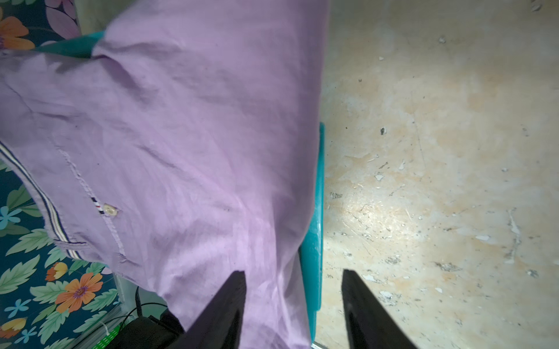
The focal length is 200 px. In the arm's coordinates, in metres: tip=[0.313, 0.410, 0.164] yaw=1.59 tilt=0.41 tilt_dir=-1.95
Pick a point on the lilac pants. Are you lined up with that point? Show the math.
Lilac pants: at (181, 136)
Going straight down, the gripper lands at: (333, 179)
Offset right in the image: about -0.075 m
Offset up in the image: about 0.059 m
Image right, in the arm's axes = (cos(yaw), sin(yaw)) = (cos(1.59), sin(1.59)) = (-0.019, 1.000)
Image up, in the arm's axes = (-sin(yaw), cos(yaw)) = (-1.000, -0.019)
Move = offset right * image right + offset up * image up = -0.075 * (-0.019, 1.000) + 0.059 * (-1.000, -0.019) = (-0.058, -0.076) m
Goal = tip + move = (0.313, 0.410) + (-0.058, -0.076) = (0.255, 0.334) m
Length of the move = sqrt((-0.058)^2 + (-0.076)^2) = 0.096 m
Lined up (within 0.02 m)? 0.096 >= 0.02, so no
